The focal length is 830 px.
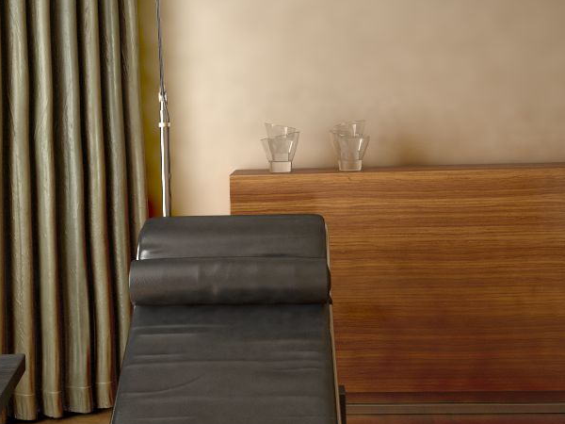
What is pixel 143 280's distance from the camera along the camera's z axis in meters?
2.34

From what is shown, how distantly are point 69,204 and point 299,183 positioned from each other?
2.85 ft

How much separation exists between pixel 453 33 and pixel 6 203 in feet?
6.27

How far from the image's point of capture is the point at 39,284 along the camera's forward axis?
3.09 m

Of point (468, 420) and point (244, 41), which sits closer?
point (468, 420)

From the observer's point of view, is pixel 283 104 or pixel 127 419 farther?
pixel 283 104

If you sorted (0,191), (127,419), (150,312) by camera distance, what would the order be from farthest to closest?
(0,191), (150,312), (127,419)

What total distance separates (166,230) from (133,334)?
0.35 metres

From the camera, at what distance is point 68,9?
3.02 metres

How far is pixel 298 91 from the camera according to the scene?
11.4 ft

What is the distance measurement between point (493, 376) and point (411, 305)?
0.39m

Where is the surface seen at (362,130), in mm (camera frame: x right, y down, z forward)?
(303, -312, 3177)

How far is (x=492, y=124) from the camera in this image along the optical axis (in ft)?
11.4

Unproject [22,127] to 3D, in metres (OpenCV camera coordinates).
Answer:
(-0.94, -0.30, 2.96)

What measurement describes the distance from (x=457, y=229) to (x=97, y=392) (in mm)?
1483

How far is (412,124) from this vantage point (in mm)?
3478

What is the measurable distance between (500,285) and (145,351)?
1.43 meters

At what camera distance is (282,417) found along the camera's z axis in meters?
2.10

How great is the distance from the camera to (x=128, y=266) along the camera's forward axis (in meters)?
3.23

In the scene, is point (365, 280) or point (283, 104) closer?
point (365, 280)

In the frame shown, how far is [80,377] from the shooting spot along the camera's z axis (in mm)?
3136

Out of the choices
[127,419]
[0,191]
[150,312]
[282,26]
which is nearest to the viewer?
[127,419]

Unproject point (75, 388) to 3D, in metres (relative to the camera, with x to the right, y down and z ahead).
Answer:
(-0.78, 0.66, 3.15)
